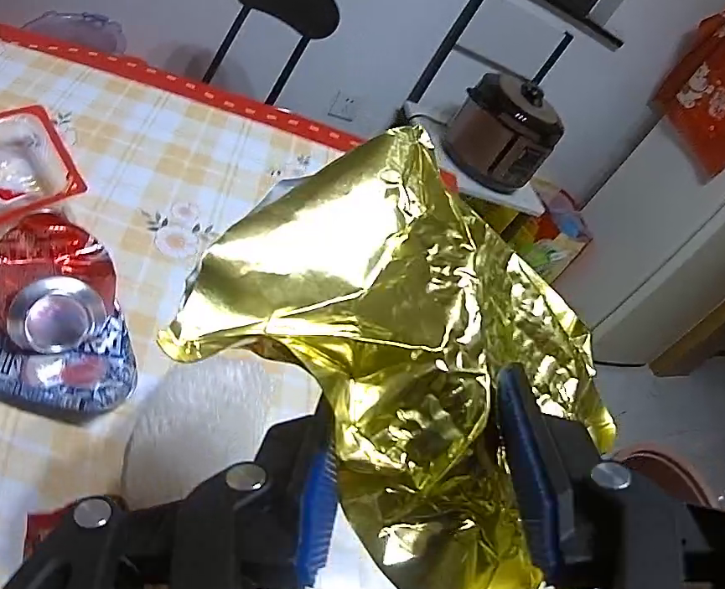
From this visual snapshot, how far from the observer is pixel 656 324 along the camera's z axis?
65.49 inches

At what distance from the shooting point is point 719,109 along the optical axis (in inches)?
49.55

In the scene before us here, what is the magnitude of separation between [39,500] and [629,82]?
192.1cm

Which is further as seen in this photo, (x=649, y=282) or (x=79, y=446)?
(x=649, y=282)

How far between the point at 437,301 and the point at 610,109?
1.862m

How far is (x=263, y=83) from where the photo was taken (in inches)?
55.49

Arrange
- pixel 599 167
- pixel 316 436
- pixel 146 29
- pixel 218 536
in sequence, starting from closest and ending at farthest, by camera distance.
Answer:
pixel 218 536 → pixel 316 436 → pixel 146 29 → pixel 599 167

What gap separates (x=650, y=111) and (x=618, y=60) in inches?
12.01

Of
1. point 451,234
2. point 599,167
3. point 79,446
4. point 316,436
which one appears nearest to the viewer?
point 316,436

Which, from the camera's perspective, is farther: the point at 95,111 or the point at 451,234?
the point at 95,111

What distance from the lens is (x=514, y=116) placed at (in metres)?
1.195

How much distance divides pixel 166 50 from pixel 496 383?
1.464m

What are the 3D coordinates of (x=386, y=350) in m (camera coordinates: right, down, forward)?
(0.005, 0.012, 0.110)

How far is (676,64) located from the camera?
1.471 m

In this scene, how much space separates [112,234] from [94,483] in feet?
0.687

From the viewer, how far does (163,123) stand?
50.8 cm

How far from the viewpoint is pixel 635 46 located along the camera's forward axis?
142.3 cm

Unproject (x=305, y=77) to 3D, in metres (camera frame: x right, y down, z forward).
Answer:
(-0.181, -0.635, 1.429)

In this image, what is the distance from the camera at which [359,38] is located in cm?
134.2

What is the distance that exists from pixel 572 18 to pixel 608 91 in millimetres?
351

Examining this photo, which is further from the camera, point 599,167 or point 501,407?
point 599,167

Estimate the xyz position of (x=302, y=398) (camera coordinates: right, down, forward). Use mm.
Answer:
(-46, 79, 386)

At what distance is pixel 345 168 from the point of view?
132 millimetres
